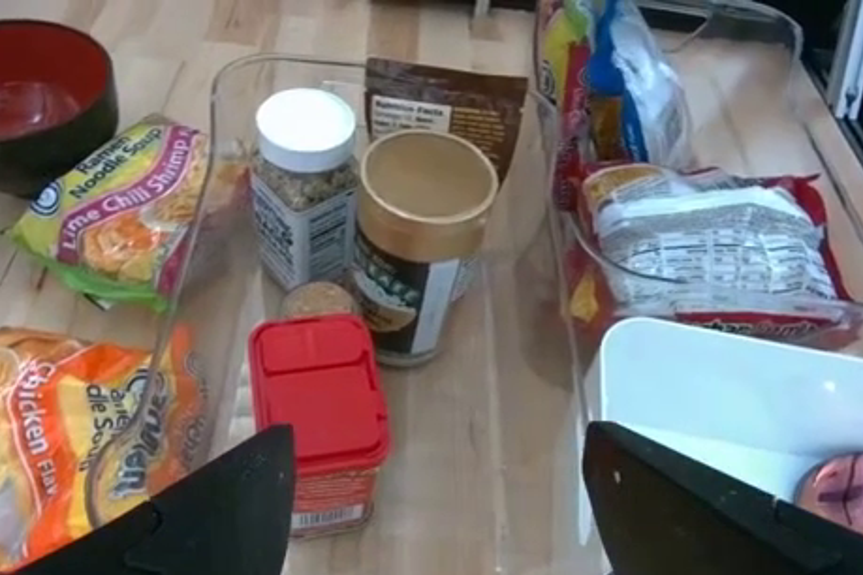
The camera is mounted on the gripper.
what's the side-to-side gap from the fingers to the red box @ 320,418
(in cm) 3.8 centimetres to the left.
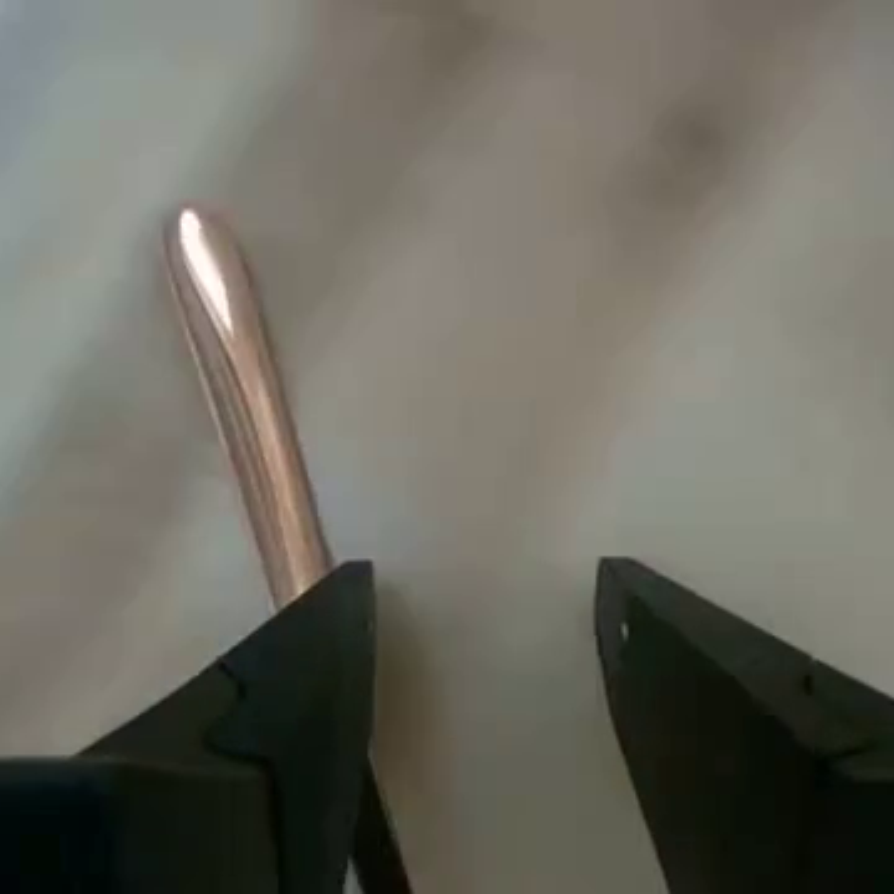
what's the side-to-side gap from the fingers to the slim rod-like handle
(in cm) 3.8 centimetres to the left.
